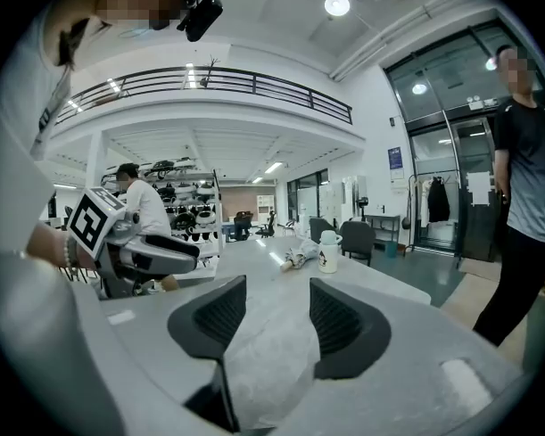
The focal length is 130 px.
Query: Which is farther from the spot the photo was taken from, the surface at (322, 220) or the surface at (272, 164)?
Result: surface at (272, 164)
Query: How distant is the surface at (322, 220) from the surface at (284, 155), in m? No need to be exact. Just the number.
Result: 2.9
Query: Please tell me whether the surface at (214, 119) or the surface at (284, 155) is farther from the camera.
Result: surface at (284, 155)
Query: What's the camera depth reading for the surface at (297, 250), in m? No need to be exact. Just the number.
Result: 0.6
